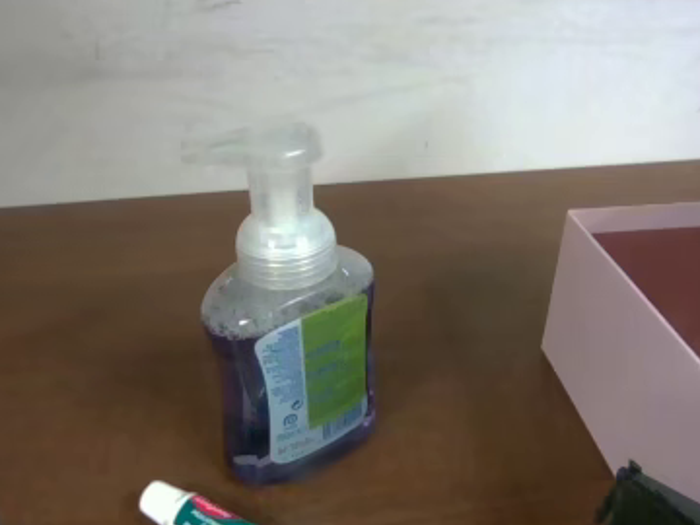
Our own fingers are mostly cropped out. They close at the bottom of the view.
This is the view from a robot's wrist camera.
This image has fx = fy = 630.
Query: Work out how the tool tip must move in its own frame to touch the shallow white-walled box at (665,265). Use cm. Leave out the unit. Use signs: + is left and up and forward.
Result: [-19.9, -7.0, 24.8]
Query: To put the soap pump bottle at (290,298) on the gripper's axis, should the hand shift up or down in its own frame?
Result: down
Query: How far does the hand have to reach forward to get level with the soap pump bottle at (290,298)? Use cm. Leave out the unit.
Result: 15.7
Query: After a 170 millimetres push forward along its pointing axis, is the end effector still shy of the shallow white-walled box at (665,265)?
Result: yep
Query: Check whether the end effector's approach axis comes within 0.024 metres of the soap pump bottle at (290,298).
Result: nope
